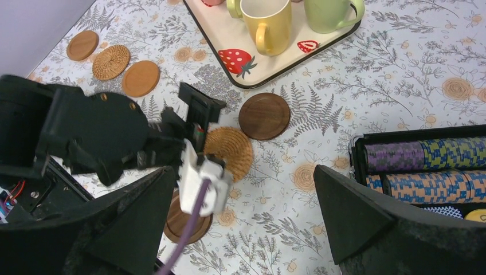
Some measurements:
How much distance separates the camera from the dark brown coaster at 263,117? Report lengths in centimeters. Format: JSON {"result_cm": 42.9}
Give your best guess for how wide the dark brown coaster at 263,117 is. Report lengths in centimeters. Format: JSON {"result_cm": 8.8}
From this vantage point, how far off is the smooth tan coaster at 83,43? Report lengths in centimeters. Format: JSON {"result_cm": 62.3}
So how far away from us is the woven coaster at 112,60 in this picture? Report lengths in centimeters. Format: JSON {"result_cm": 57.5}
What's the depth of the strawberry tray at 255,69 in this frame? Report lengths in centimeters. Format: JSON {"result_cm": 47.0}
